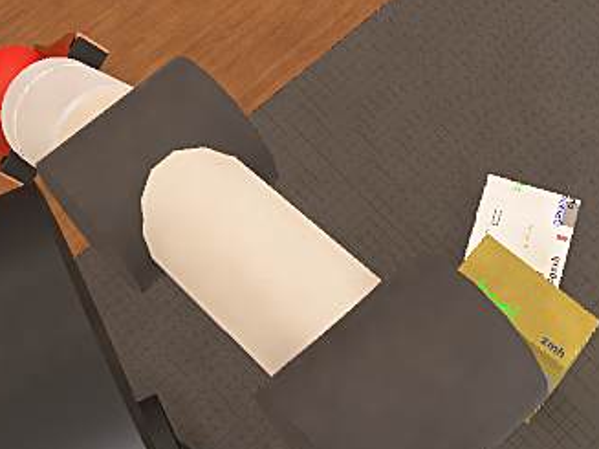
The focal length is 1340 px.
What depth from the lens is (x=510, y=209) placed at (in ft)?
3.395

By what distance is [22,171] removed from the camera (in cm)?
87.9

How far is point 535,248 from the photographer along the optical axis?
1024 mm

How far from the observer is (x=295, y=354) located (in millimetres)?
598

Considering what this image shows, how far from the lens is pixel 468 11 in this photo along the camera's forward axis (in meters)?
1.128

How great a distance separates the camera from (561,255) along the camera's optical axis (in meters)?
1.021

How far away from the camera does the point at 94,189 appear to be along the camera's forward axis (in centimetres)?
68.0

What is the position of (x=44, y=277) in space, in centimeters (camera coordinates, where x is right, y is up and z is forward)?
(-7.3, -1.5, 38.5)

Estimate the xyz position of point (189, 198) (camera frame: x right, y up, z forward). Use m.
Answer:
(-0.054, 0.013, 0.664)

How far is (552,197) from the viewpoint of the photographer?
1038 mm

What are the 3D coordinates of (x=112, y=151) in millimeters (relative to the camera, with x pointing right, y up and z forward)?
(-96, 38, 687)

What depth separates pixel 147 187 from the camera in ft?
2.240
